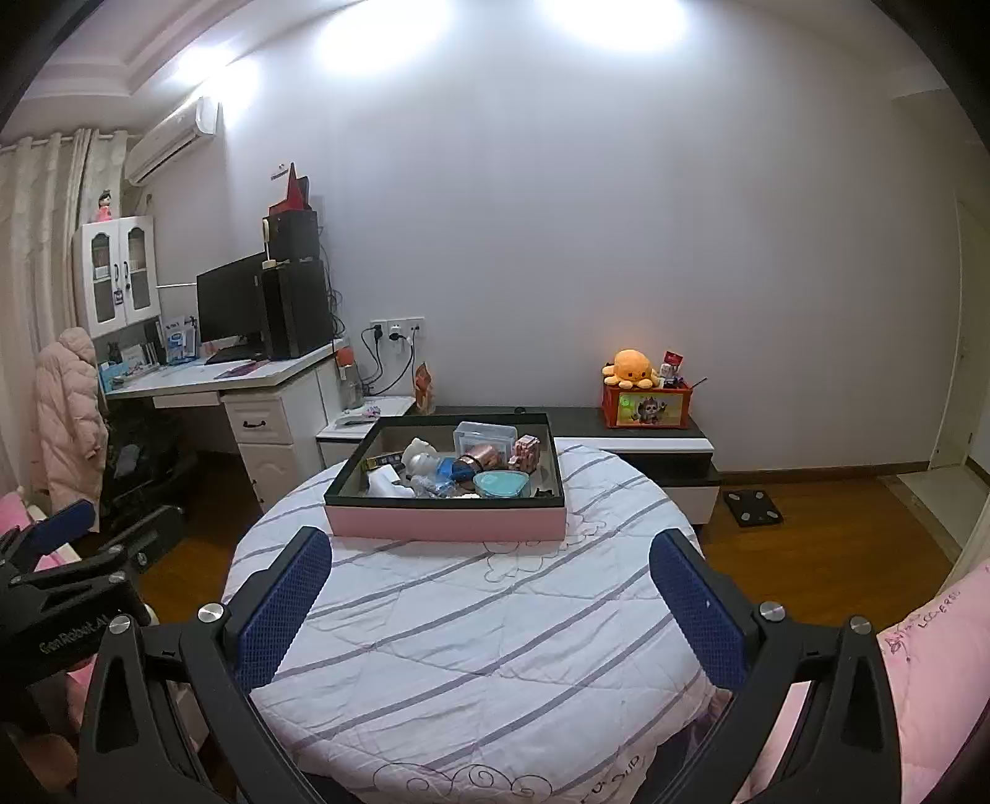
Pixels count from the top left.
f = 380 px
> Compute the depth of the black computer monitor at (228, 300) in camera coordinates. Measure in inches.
55.8
